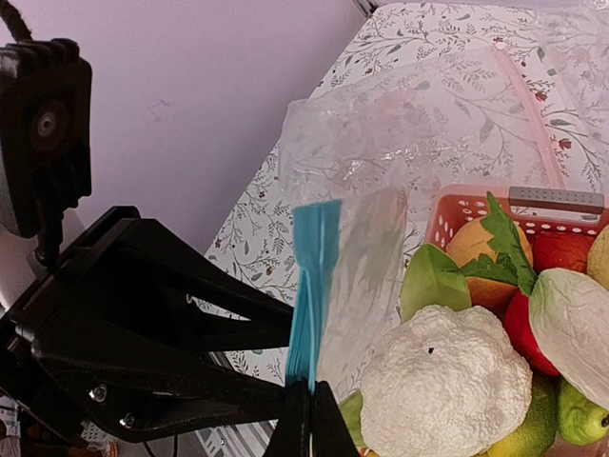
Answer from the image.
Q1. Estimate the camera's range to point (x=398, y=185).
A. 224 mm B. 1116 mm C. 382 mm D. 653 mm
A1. C

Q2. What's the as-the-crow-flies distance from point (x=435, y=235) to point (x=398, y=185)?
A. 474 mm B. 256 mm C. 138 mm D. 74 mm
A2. C

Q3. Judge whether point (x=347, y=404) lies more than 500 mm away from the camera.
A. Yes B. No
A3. B

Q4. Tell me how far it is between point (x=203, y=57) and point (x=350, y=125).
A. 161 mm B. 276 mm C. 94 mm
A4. B

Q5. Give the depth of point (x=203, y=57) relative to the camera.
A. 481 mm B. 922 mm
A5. A

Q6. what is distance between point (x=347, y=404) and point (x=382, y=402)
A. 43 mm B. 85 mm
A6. A

